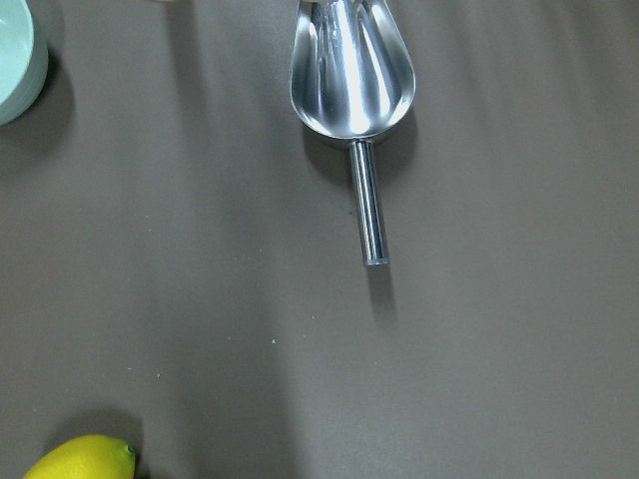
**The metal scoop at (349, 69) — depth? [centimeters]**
36.3 centimeters.

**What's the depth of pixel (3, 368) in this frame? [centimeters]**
38.0 centimeters.

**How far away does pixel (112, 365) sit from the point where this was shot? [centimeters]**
37.7 centimeters.

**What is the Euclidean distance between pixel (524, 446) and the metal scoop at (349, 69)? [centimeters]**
32.4 centimeters.

